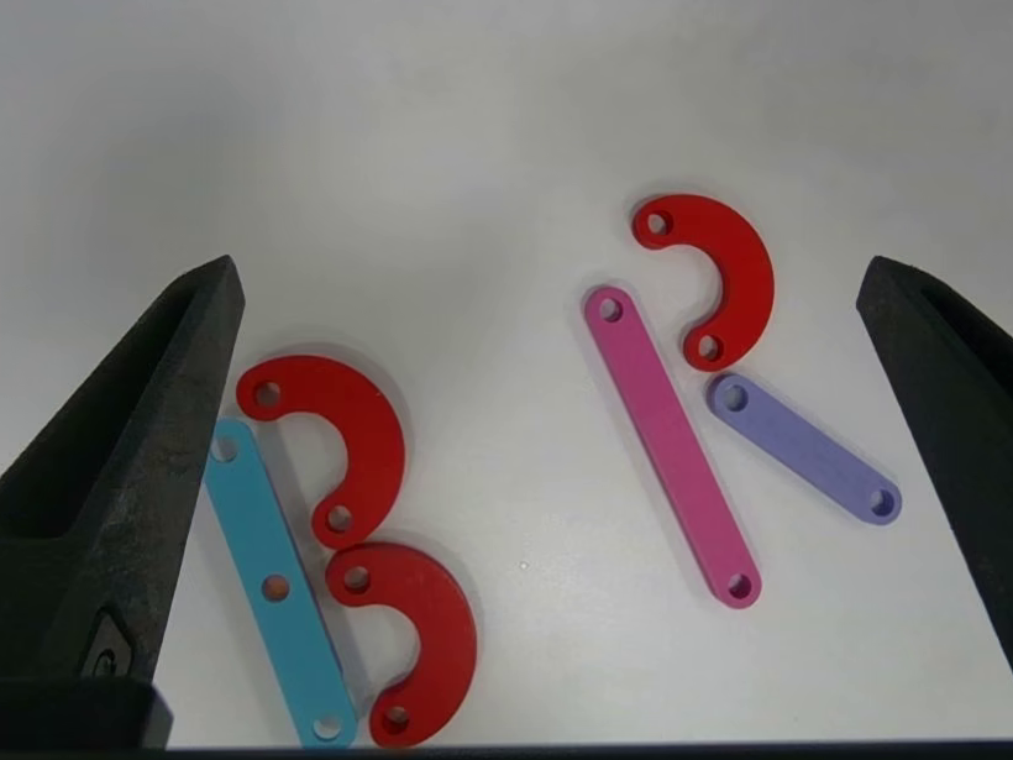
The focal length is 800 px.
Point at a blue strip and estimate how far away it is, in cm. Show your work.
Location: (241, 494)
Opposite edges: (245, 596), (305, 574)
Size in pixels = sqrt((305 - 245)^2 + (596 - 574)^2) = 64 px
Real size: about 2.1 cm
Depth = focal length * real size / size in pixels = 800 * 2.1 / 64 = 26.2 cm
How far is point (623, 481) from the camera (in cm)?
29.9
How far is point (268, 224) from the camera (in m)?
0.289
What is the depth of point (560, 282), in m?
0.300
